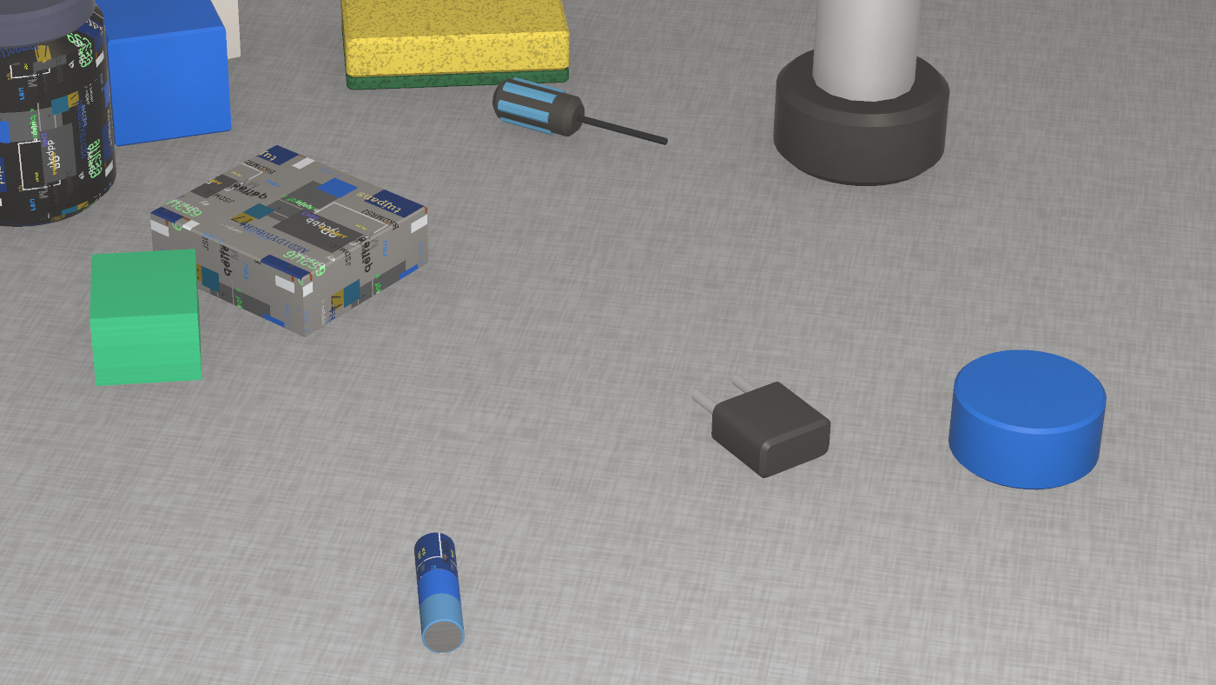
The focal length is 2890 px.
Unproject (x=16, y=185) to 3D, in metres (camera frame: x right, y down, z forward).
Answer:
(-0.243, -0.064, 1.188)

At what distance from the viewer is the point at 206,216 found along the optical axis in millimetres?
1161

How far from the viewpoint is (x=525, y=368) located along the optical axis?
44.11 inches

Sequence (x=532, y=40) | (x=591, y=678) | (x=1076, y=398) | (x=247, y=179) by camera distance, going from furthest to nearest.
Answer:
1. (x=532, y=40)
2. (x=247, y=179)
3. (x=1076, y=398)
4. (x=591, y=678)

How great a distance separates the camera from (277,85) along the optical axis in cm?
131.7

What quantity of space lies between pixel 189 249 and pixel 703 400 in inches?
8.39

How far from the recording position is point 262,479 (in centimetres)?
105.4

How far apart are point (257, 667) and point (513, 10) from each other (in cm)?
45.7

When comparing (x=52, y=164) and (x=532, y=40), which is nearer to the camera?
(x=52, y=164)

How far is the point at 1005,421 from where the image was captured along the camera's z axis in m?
1.05

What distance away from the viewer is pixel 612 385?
1111 mm

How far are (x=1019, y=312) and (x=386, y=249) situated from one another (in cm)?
25.6

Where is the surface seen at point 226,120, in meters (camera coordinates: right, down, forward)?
(-0.169, -0.098, 1.275)

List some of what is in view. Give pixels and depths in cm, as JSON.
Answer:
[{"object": "sponge", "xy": [452, 43], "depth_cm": 130.7}, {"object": "block", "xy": [145, 317], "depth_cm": 109.1}]

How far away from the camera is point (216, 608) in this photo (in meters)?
0.99

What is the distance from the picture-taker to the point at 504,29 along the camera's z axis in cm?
131.3

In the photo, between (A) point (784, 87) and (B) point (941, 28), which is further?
(B) point (941, 28)

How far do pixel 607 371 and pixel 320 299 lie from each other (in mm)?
117
